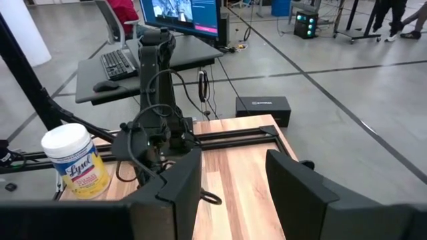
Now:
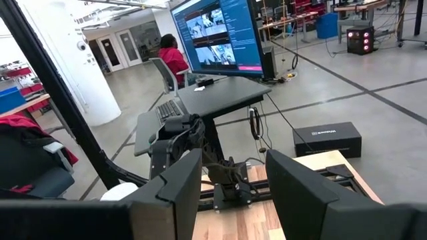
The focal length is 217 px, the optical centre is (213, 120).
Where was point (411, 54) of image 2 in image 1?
[341, 46]
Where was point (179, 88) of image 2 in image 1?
[126, 39]
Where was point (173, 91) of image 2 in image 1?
[119, 42]
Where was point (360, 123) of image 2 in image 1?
[292, 98]
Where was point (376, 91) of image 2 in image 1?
[309, 73]
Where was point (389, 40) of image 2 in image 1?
[328, 30]
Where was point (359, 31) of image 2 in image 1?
[307, 16]
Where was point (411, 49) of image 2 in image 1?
[341, 41]
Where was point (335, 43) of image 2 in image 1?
[285, 23]
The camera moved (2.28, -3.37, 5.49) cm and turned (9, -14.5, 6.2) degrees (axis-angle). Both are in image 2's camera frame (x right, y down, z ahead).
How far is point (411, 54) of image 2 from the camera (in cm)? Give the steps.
Same point in image 1: (341, 46)
Lens distortion: small
Corrected for the turn = (341, 46) rotated by (-9, 14.5, -6.2) degrees = (411, 53)
Disparity in y = 53 − 54 = -1 px, too small to triangulate
Depth ≈ 359.2 cm
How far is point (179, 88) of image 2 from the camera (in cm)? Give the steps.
Same point in image 1: (126, 39)
Lens distortion: small
Corrected for the turn = (126, 39) rotated by (-9, 14.5, -6.2) degrees = (182, 86)
Disparity in x = 182 − 179 = 3 px, too small to triangulate
Depth ≈ 337.8 cm
